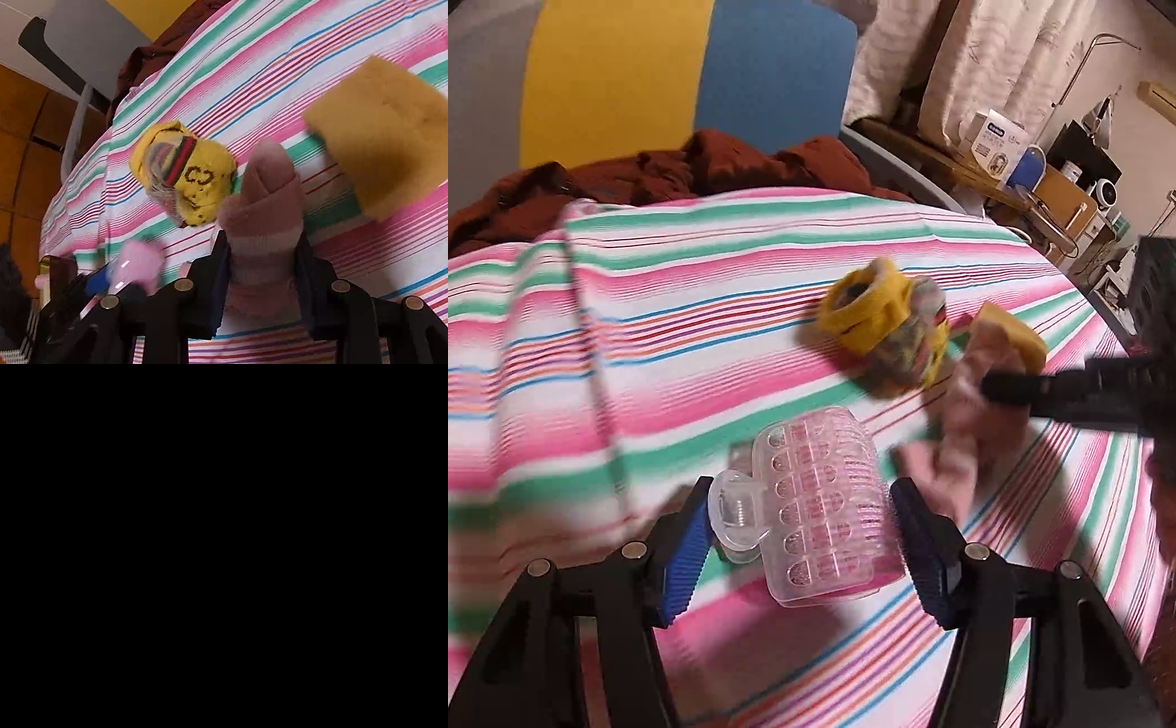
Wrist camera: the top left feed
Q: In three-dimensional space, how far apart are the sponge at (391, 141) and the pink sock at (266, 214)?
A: 5.9 cm.
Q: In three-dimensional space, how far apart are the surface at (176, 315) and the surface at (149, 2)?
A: 83.6 cm.
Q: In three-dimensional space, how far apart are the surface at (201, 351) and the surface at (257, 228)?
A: 11.8 cm.
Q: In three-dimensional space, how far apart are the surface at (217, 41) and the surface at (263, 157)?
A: 18.5 cm.
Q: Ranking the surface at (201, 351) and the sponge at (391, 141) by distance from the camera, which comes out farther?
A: The surface at (201, 351).
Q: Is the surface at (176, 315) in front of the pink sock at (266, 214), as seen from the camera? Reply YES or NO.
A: YES.
